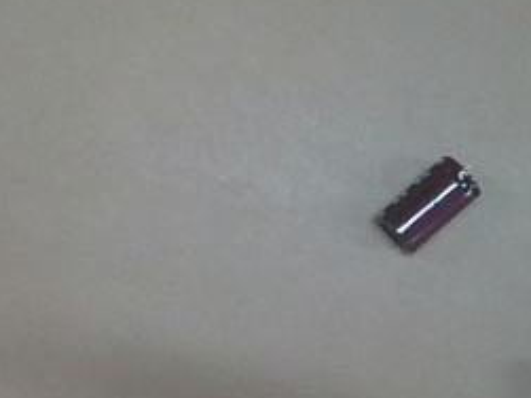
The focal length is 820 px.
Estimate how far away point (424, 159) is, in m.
0.48
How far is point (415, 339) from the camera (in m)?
0.48
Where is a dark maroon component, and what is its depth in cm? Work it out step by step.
Position in the image: (443, 193)
Opposite edges: (390, 238), (468, 169)
Apparent size = sqrt((468 - 390)**2 + (238 - 169)**2) = 104 px
Physical size ~ 5.6 cm
Depth = focal length * physical size / apparent size = 820 * 5.6 / 104 = 44.2 cm
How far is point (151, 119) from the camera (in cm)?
49.9
